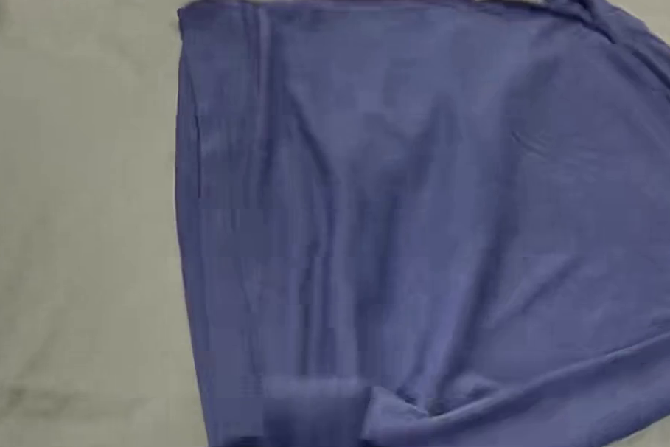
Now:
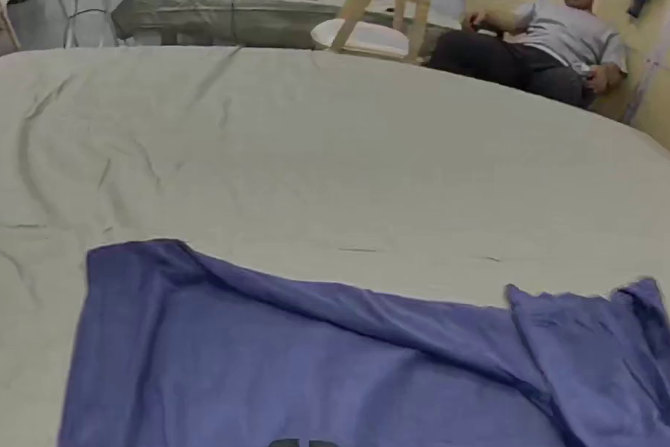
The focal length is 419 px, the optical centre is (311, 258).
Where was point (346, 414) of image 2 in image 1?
[486, 119]
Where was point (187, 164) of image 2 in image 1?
out of view
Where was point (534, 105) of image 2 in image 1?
out of view
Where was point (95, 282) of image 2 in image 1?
[192, 28]
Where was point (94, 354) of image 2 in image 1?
[208, 82]
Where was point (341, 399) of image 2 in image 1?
[477, 107]
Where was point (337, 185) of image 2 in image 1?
out of view
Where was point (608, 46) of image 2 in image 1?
out of view
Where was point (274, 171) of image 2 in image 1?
out of view
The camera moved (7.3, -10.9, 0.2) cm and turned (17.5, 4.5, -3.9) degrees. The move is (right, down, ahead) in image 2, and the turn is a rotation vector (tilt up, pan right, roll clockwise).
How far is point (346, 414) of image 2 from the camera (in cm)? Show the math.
In image 1: (486, 119)
Lens distortion: too large to triangulate
Depth ≈ 27.2 cm
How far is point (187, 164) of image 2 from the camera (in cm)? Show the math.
In image 1: out of view, so can't triangulate
Depth ≈ 47.1 cm
